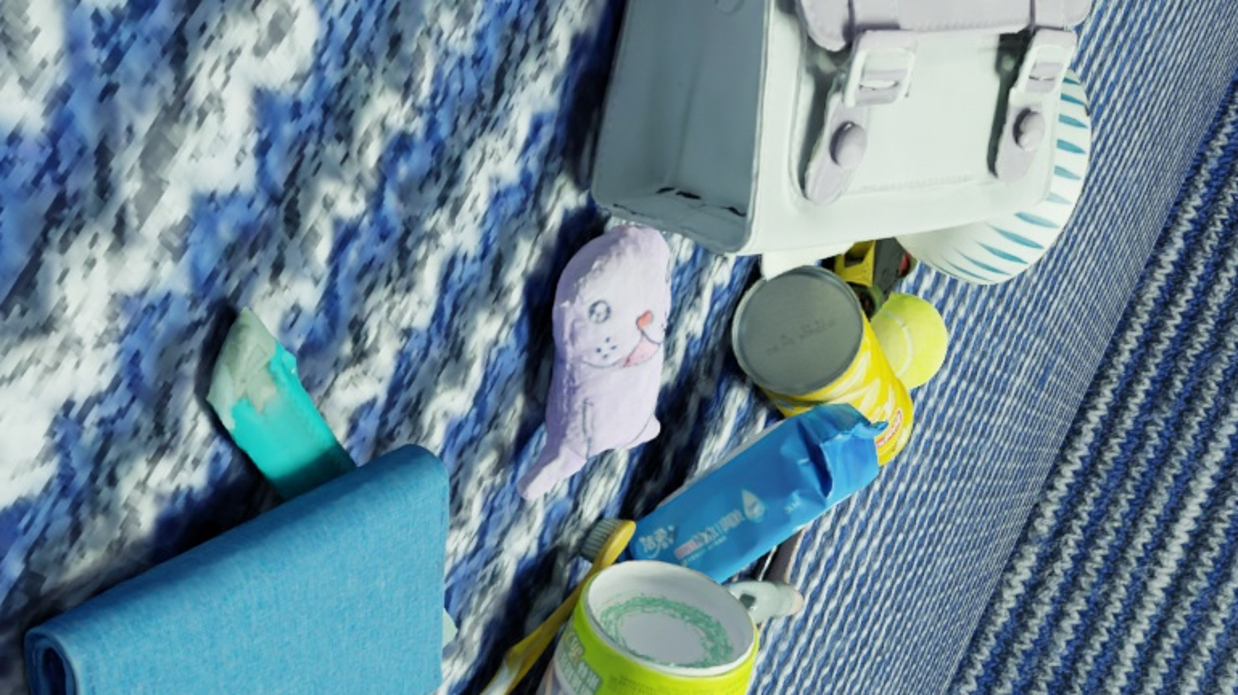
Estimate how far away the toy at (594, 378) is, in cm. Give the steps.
Endpoints: (615, 226), (567, 479)
Actual size ~ 10.0 cm
Size in pixels = sqrt((615 - 567)**2 + (479 - 226)**2) = 258 px
Focal length ~ 1480 px
Distance = focal length * actual size / size in pixels = 1480 * 10.0 / 258 = 57.4 cm
